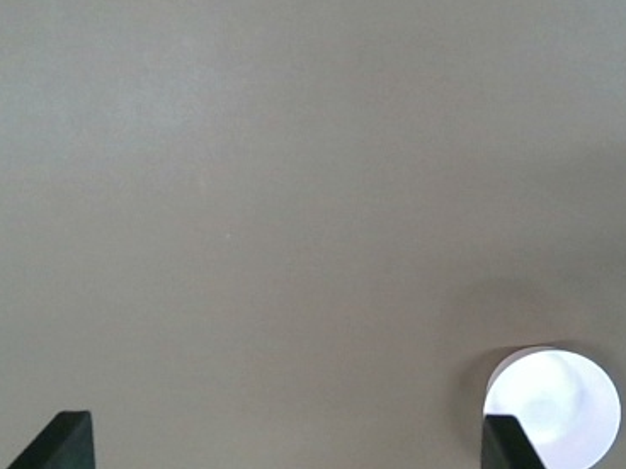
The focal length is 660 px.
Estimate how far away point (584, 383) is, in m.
0.60
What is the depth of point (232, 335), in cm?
61.9
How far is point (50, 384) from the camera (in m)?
0.63
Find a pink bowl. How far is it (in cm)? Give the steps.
Pixel: (555, 410)
Edge pixels: (507, 358), (608, 451)
Span in pixels = √((608 - 507)² + (451 - 358)²) = 137 px
Physical span ≈ 12.3 cm
Distance = focal length · physical span / span in pixels = 660 · 12.3 / 137 = 59.3 cm
